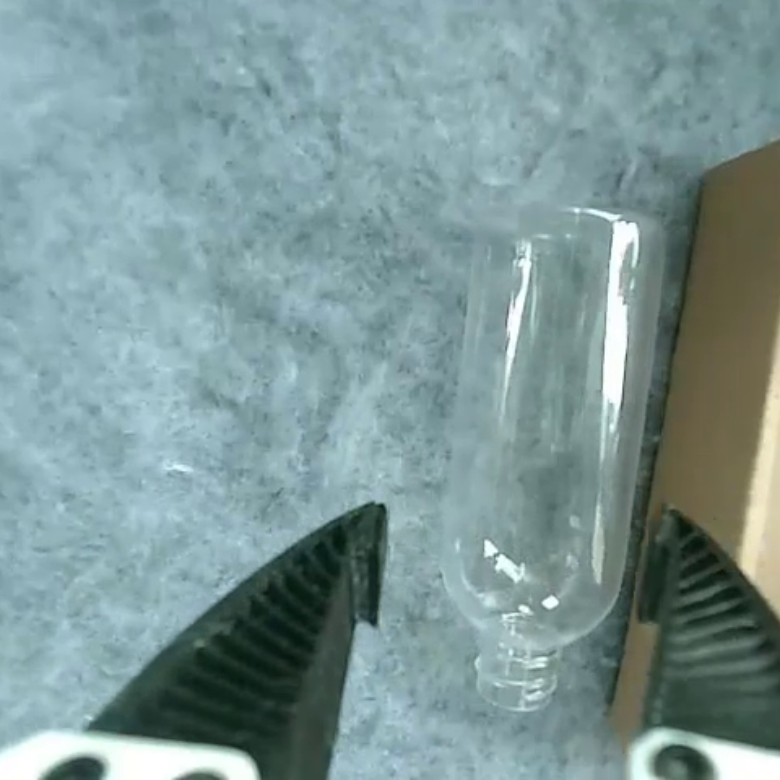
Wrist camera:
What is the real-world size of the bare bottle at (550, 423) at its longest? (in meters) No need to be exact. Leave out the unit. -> 0.13
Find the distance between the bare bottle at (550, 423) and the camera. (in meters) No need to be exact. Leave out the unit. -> 0.19
